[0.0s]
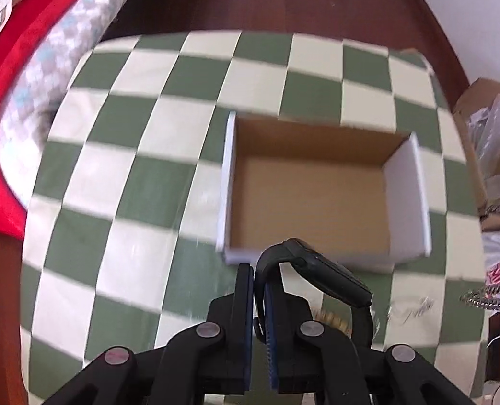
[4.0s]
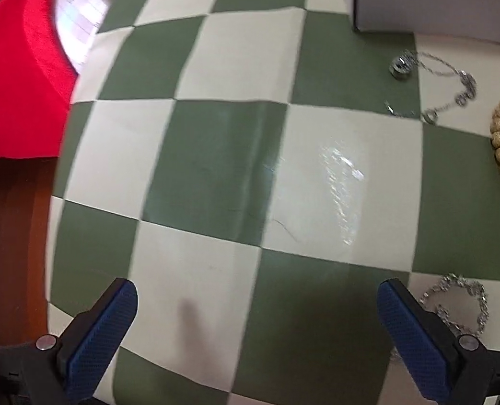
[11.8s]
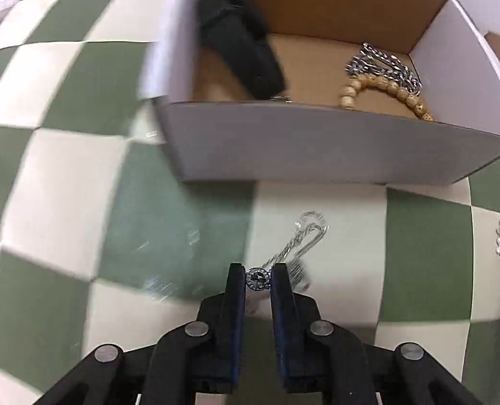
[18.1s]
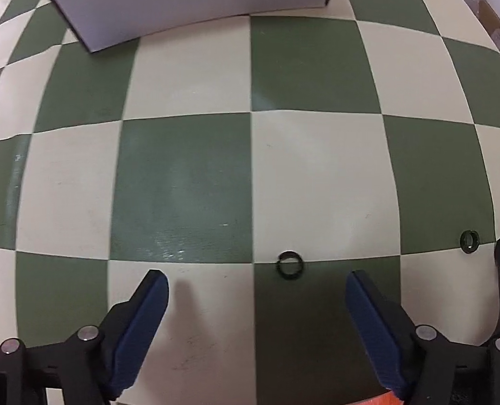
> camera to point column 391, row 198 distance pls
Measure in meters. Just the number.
0.145
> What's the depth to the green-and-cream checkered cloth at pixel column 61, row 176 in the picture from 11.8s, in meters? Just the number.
0.148
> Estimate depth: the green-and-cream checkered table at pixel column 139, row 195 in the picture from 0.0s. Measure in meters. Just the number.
0.303
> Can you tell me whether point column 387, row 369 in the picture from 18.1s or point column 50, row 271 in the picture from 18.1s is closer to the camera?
point column 387, row 369 in the picture from 18.1s
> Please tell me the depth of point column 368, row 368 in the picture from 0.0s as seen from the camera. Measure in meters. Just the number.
0.066
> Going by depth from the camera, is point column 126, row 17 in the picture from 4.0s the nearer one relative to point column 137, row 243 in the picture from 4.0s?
no
